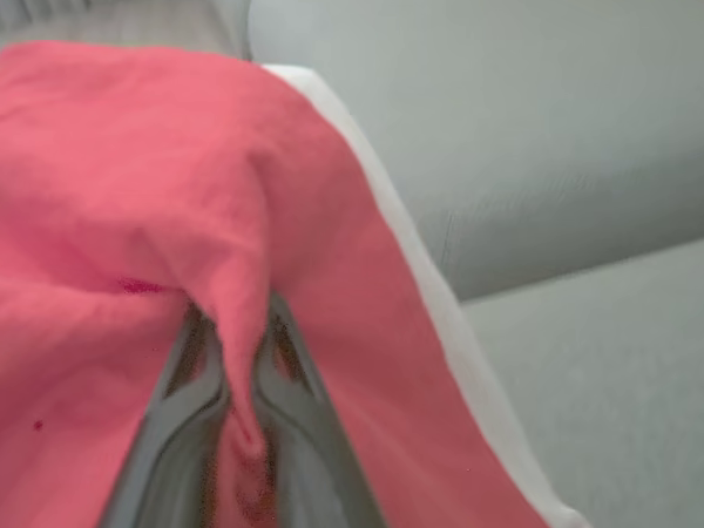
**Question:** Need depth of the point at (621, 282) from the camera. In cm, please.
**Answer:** Maybe 39.7cm.

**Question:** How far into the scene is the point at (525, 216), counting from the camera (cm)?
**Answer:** Roughly 54.2cm.

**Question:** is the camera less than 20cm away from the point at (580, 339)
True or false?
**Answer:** false

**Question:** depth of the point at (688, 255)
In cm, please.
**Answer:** Looks like 41.5cm.

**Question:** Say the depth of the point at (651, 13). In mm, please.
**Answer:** It's 748mm away.

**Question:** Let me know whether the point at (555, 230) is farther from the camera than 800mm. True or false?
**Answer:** false

